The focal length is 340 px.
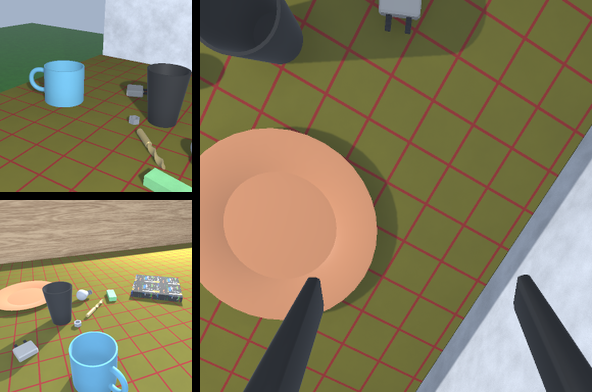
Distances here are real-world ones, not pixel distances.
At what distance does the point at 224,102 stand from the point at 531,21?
0.359 metres

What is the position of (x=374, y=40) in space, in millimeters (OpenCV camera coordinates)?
(-24, -174, 377)

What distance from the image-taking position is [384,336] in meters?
0.452

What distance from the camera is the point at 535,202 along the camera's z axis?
1.350ft

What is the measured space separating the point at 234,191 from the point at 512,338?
37.3cm

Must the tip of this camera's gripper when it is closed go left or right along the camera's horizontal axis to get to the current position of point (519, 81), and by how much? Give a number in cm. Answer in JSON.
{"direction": "right", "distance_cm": 13.5}

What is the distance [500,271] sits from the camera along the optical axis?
495 millimetres

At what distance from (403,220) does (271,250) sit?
6.66 inches

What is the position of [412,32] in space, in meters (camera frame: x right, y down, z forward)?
(0.018, -0.182, 0.375)

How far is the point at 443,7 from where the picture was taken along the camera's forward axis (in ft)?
1.211

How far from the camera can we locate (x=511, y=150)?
0.399m

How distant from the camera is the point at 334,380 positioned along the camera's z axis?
466mm

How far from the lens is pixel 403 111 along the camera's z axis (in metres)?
0.392

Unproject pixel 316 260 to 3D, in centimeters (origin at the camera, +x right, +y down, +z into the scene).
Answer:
(-10.0, 8.1, 42.7)

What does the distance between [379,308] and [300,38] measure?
33.7 cm

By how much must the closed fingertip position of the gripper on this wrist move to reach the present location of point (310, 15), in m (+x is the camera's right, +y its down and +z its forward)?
(-0.102, -0.234, 0.245)

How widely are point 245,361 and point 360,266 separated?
0.701 ft

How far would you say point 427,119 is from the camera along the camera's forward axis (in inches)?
15.50

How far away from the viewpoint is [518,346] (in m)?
0.370

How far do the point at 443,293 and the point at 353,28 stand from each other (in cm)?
33.8
